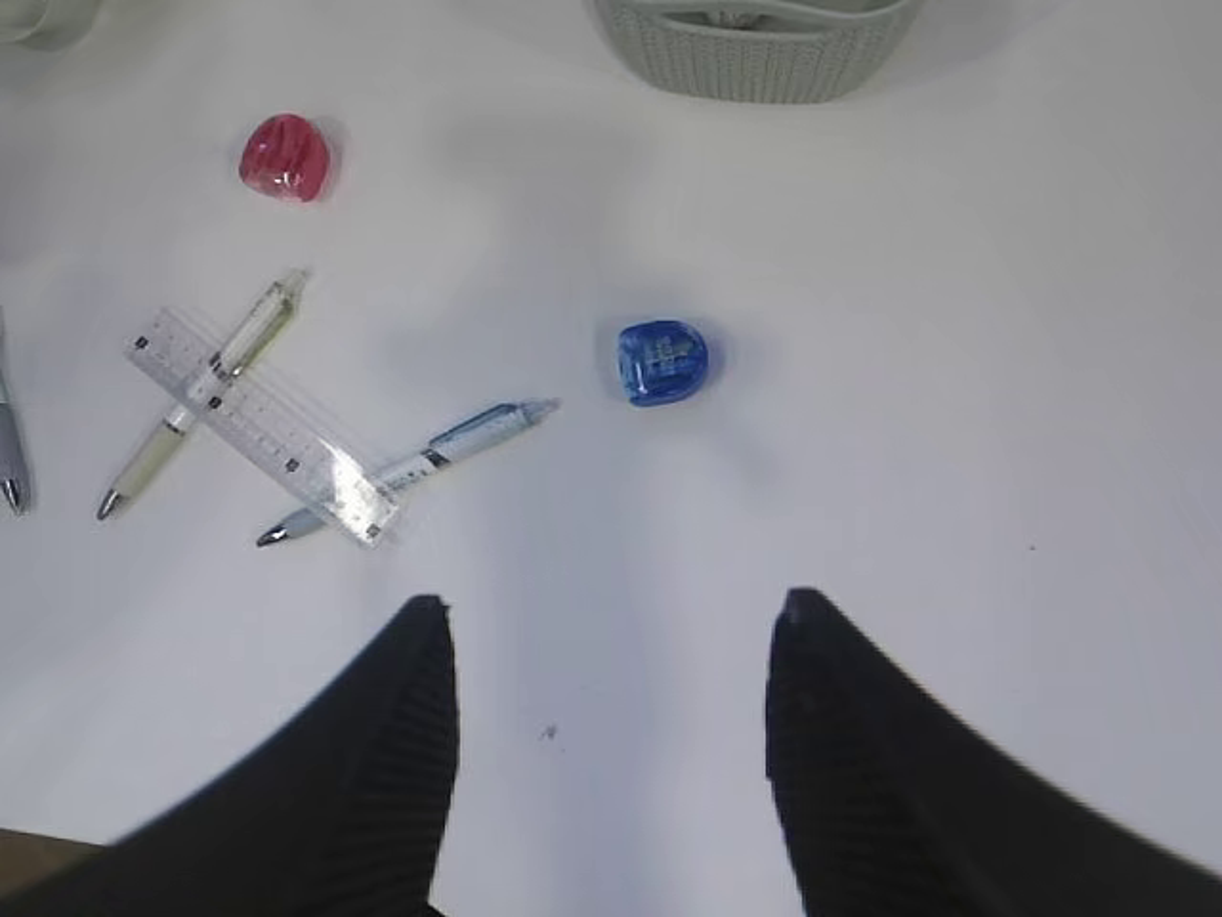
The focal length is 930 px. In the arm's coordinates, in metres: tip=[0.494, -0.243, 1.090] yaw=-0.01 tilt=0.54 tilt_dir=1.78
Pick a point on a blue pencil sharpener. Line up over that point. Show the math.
Blue pencil sharpener: at (659, 362)
Spot straight below the gripper: (677, 543)
Offset right in the picture ~ -0.007 m
Offset up in the picture ~ 0.081 m
Picture right, in the arm's axes = (cos(yaw), sin(yaw)) = (cos(-0.01), sin(-0.01)) = (1.000, -0.010)
Picture up, in the arm's axes = (-sin(yaw), cos(yaw)) = (0.010, 1.000)
Move = offset right * picture right + offset up * picture up = -0.007 * (1.000, -0.010) + 0.081 * (0.010, 1.000) = (-0.006, 0.081) m
Goal = tip + move = (0.494, -0.243) + (-0.006, 0.081) = (0.488, -0.162) m
Distance to move = sqrt((-0.006)**2 + 0.081**2) = 0.081 m
Lined up before moving (within 0.02 m)? 0.081 >= 0.02, so no
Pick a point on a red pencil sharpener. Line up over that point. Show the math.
Red pencil sharpener: at (285, 153)
Spot straight below the gripper: (677, 543)
Offset right in the picture ~ -0.189 m
Offset up in the picture ~ 0.190 m
Picture right, in the arm's axes = (cos(yaw), sin(yaw)) = (cos(-0.01), sin(-0.01)) = (1.000, -0.010)
Picture up, in the arm's axes = (-sin(yaw), cos(yaw)) = (0.010, 1.000)
Move = offset right * picture right + offset up * picture up = -0.189 * (1.000, -0.010) + 0.190 * (0.010, 1.000) = (-0.187, 0.192) m
Goal = tip + move = (0.494, -0.243) + (-0.187, 0.192) = (0.307, -0.051) m
Distance to move = sqrt((-0.187)**2 + 0.192**2) = 0.268 m
Lined up before moving (within 0.02 m)? 0.268 >= 0.02, so no
